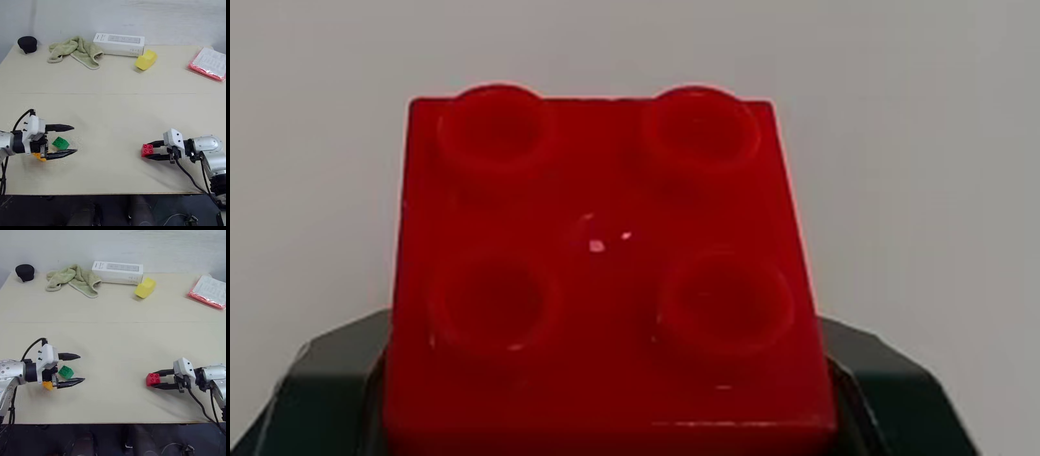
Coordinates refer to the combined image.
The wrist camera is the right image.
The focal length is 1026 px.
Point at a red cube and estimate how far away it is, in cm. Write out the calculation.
Location: (604, 338)
Endpoints: (389, 345), (824, 345)
Span in the image = 824 − 389 = 435 px
True span ≈ 3.1 cm
Depth = focal length × true span ÷ span in the image = 1026 × 3.1 ÷ 435 = 7.3 cm
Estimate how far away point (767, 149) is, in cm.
8.3
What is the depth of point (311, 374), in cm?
7.4
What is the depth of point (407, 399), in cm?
7.1
